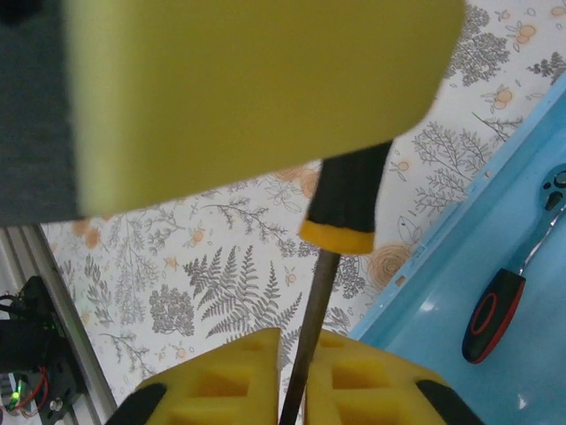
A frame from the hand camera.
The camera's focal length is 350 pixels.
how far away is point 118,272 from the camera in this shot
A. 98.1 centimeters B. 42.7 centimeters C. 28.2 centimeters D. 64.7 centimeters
B.
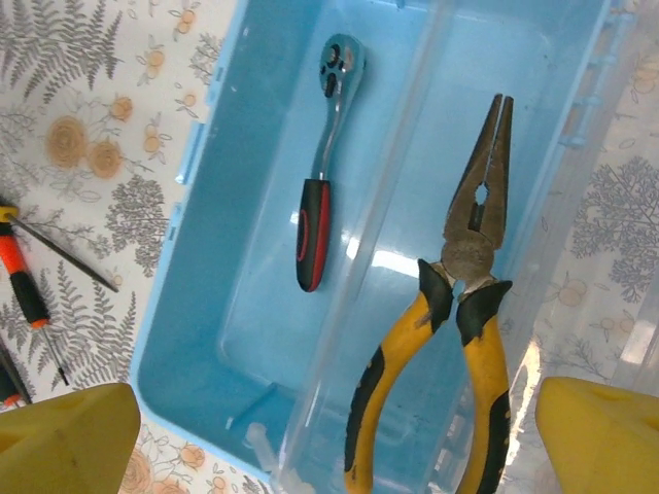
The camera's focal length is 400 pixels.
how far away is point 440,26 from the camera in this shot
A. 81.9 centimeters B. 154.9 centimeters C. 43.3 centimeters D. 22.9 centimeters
D.
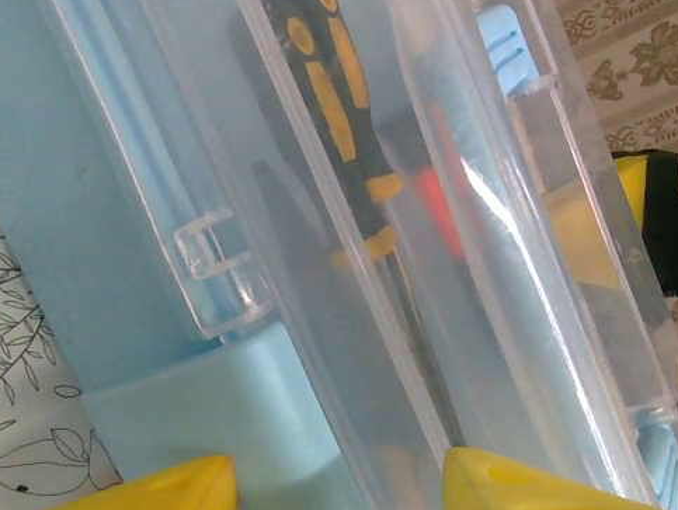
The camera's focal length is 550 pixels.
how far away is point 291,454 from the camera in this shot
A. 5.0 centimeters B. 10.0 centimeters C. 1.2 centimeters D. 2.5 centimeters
B.
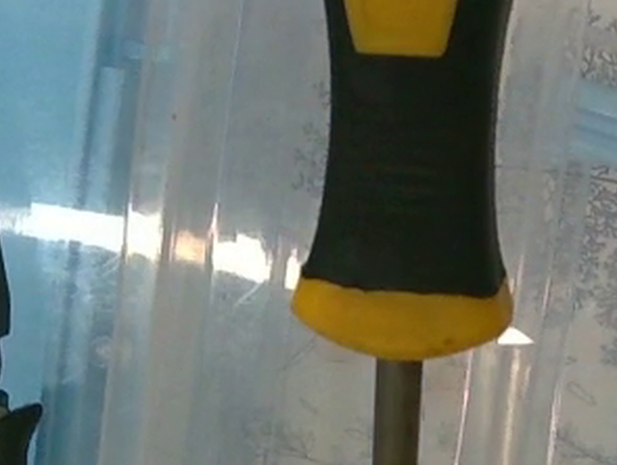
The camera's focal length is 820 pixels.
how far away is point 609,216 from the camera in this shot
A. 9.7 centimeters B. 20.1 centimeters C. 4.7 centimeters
B.
